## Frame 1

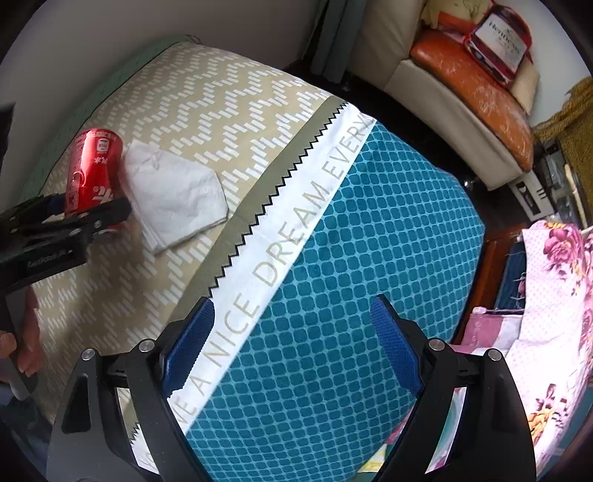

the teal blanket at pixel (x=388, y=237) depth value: 196 mm.
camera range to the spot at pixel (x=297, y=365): 165 mm.
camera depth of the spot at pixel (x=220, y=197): 182 mm.
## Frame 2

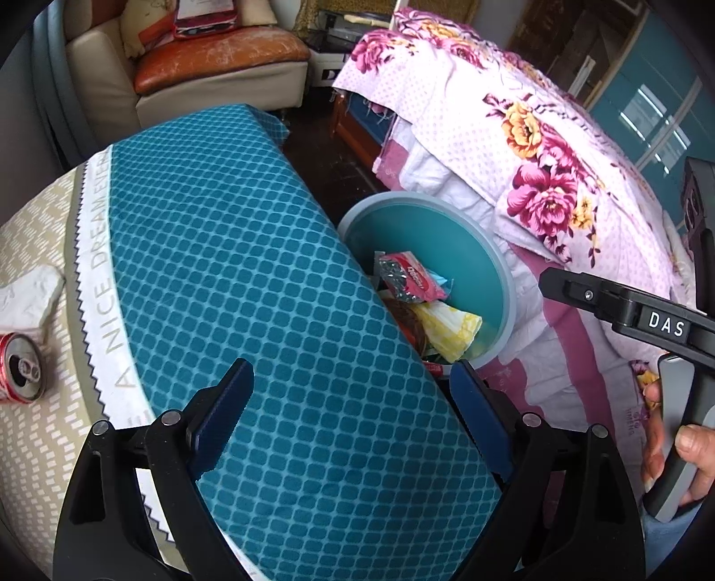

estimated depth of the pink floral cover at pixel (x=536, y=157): 292 mm.
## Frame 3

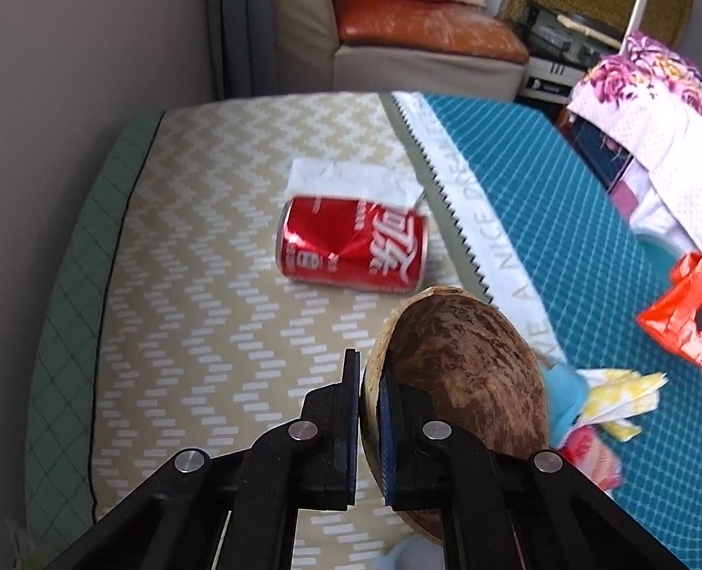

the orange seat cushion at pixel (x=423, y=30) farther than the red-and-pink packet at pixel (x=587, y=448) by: 714 mm.
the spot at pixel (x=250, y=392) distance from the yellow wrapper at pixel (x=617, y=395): 232 mm.
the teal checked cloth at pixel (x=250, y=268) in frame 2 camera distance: 193 mm.
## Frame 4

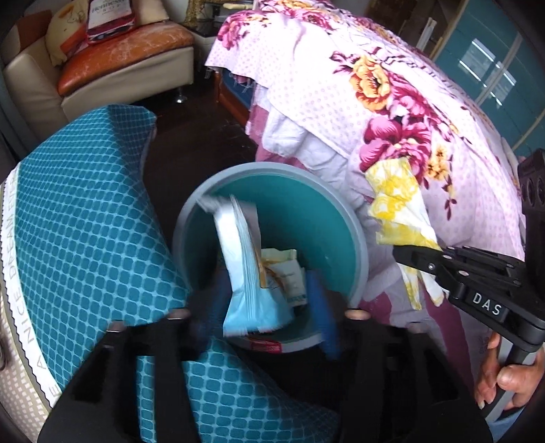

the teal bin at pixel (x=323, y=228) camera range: 331 mm.
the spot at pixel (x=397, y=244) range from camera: 139 mm.
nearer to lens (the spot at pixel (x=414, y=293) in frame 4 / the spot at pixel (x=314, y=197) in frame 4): The spot at pixel (x=414, y=293) in frame 4.
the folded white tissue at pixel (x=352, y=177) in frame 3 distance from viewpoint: 299 mm.
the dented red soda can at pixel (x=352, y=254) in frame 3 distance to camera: 222 mm.
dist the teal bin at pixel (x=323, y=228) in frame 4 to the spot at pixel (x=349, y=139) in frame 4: 153 mm.
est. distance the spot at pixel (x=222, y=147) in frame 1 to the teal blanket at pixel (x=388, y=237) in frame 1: 176 mm.
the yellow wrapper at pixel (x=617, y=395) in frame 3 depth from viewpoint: 173 mm.
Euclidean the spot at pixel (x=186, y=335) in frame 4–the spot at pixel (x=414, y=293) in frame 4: 176 mm.
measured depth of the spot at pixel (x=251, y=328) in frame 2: 175 mm.
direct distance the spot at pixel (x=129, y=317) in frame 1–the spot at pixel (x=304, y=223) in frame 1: 177 mm.
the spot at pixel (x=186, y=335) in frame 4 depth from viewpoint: 68 mm.
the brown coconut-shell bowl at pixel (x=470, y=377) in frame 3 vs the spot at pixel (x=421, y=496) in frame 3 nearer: The spot at pixel (x=421, y=496) in frame 3.
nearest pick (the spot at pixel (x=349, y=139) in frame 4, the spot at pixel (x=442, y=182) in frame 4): The spot at pixel (x=442, y=182) in frame 4.
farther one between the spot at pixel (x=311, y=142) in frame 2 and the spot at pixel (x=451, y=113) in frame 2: The spot at pixel (x=311, y=142) in frame 2.
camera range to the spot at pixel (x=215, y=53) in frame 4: 461 mm.
